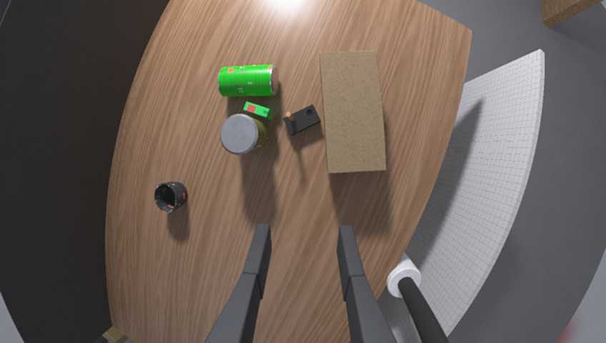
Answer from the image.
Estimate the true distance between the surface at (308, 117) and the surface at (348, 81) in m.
0.12 meters

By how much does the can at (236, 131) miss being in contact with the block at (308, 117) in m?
0.04 meters

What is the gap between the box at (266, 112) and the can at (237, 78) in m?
0.02 meters

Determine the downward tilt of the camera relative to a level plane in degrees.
83°

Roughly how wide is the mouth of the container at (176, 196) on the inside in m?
0.06 meters

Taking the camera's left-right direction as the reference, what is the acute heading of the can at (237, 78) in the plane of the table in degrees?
3°

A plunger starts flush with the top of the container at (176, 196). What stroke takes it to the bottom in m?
0.06 meters

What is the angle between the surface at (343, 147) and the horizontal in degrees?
0°

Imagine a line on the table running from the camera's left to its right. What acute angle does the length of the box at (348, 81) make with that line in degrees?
86°

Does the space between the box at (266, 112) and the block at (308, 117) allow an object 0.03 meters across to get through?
No

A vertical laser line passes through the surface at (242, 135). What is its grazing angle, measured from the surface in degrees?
90°

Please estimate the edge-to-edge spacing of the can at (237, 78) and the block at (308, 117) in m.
0.05 meters

